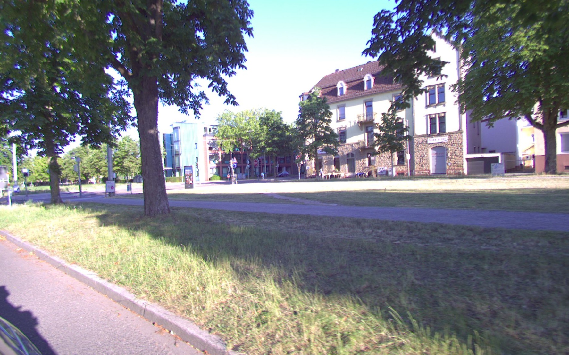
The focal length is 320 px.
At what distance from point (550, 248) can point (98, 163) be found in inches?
3114

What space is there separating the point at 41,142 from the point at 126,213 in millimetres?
12413

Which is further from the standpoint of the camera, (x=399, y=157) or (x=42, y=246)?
(x=399, y=157)

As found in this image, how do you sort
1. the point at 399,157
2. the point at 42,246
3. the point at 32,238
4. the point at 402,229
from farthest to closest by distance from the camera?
the point at 399,157 → the point at 32,238 → the point at 42,246 → the point at 402,229

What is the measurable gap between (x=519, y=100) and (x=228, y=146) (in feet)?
193

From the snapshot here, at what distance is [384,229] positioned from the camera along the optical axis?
6.29 metres

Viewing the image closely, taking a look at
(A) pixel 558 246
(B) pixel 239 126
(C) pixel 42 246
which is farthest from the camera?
(B) pixel 239 126

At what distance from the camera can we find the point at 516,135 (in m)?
48.8

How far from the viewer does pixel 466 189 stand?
48.8 ft

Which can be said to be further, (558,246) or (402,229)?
(402,229)

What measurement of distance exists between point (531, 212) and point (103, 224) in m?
10.7

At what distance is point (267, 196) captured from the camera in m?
17.1

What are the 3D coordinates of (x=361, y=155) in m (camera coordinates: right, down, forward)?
(11.04, -3.04, 46.47)

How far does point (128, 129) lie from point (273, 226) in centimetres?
869

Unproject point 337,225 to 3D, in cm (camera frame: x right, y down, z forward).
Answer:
(114, 101, 699)

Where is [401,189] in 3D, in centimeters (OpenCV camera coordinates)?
(614, 63, 1703)

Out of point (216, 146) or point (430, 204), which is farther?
point (216, 146)

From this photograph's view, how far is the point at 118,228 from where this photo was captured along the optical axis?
319 inches

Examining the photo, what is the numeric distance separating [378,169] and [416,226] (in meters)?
39.7

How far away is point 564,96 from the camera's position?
74.1ft

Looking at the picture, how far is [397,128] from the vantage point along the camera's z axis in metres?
30.0

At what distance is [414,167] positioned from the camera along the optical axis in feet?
137

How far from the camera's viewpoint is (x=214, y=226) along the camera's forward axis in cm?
778
